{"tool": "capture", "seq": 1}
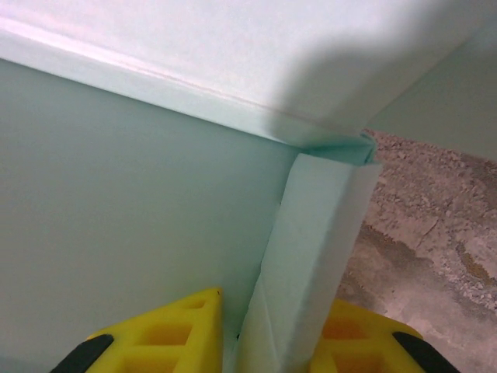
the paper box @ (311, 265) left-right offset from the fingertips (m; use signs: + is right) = 0.009
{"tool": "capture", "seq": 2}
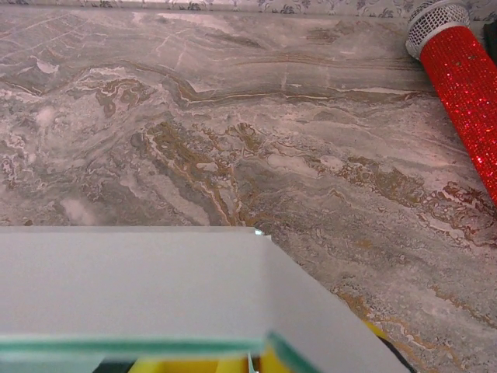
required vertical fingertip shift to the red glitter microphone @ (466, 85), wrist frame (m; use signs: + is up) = 0.045
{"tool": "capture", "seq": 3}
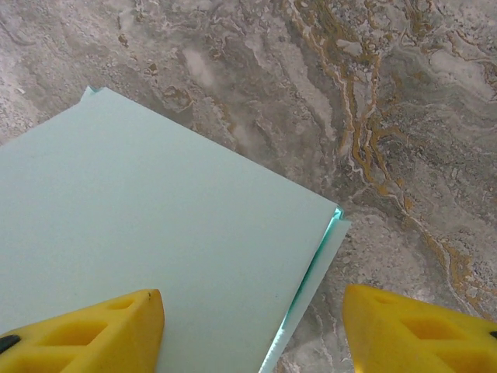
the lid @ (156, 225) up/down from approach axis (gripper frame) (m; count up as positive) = 0.007
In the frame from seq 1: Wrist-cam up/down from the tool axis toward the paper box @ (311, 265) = up
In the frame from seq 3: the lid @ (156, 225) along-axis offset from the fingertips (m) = 0.033
